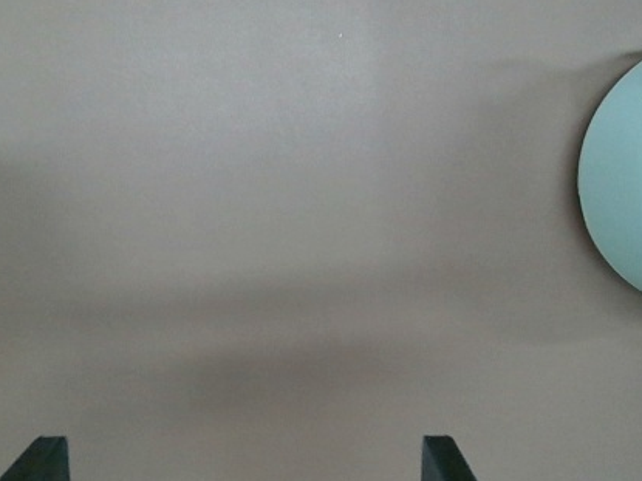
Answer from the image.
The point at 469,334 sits 59.5 cm from the camera.
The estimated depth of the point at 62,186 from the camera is 54.5 cm.
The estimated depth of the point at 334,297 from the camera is 57.8 cm.
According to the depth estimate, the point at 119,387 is 57.5 cm from the camera.
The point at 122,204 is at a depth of 55.1 cm.
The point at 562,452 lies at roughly 61.9 cm from the camera.
